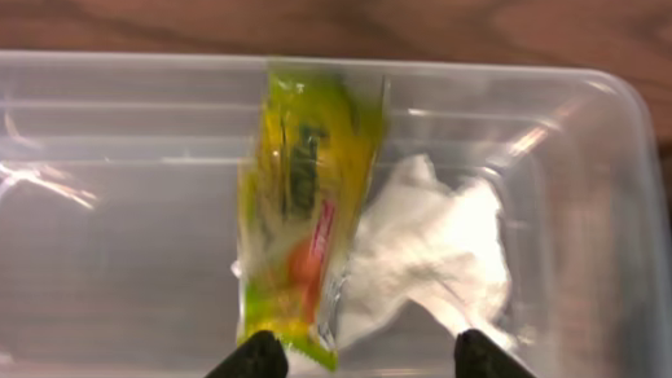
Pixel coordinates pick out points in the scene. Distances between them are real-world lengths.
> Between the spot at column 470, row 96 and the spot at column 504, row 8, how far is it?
0.070 metres
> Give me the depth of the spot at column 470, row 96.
0.255 metres
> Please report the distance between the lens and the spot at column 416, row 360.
0.218 metres
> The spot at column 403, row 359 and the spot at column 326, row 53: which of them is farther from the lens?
the spot at column 326, row 53
